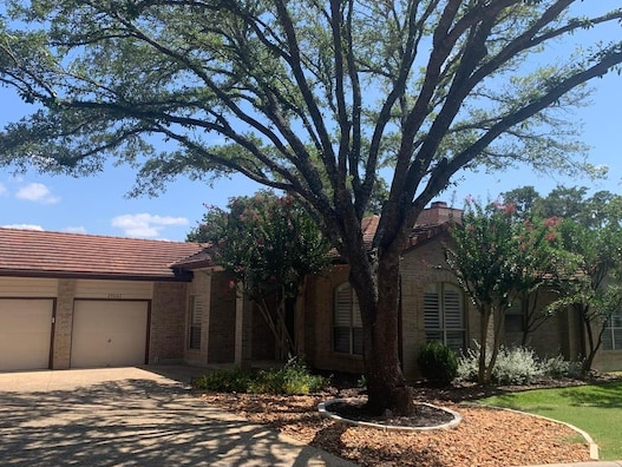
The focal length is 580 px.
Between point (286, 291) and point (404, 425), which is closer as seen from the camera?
point (404, 425)

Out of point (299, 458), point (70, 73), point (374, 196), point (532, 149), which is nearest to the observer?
point (299, 458)

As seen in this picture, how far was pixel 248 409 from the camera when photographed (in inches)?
428

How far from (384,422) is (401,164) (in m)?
4.15

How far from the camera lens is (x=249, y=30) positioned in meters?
12.4

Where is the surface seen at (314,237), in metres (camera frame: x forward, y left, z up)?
(14.64, -0.09, -0.10)

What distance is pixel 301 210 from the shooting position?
14.9 m

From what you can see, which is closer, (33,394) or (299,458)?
(299,458)

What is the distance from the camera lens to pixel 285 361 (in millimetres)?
17285

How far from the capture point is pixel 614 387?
14788mm

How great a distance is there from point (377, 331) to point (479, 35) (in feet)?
16.8

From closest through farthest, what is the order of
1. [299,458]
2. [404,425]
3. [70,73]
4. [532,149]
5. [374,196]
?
[299,458]
[404,425]
[70,73]
[532,149]
[374,196]

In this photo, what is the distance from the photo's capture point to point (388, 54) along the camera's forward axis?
45.7ft

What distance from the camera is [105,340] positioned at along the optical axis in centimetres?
1910

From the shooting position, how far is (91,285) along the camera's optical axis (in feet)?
62.0

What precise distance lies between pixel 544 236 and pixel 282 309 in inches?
268

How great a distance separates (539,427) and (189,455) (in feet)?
18.3

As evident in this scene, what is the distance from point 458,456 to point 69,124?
962 cm

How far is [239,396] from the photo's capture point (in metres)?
12.4

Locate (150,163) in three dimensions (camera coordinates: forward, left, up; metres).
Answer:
(14.64, 4.07, 1.78)

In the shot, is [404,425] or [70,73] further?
[70,73]

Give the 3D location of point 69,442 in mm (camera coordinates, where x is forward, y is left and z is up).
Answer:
(8035, 3330, -2881)

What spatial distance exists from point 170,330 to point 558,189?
50113 mm
